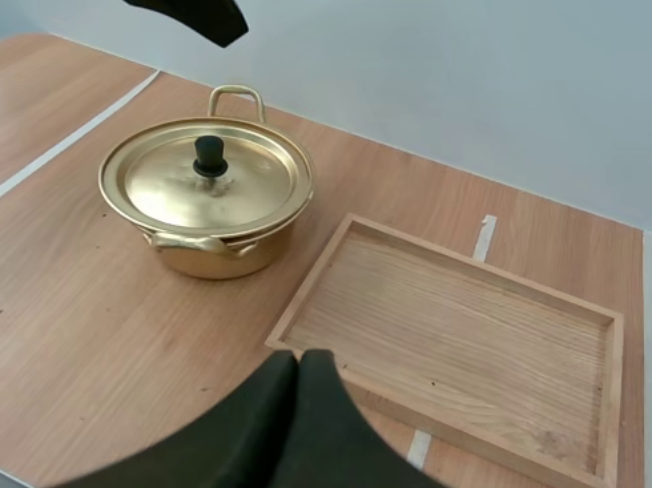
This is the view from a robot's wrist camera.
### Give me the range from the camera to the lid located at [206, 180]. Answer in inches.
16.5 inches.

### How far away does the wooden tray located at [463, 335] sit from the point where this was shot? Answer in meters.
0.425 meters.

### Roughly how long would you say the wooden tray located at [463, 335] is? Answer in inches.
10.3 inches.

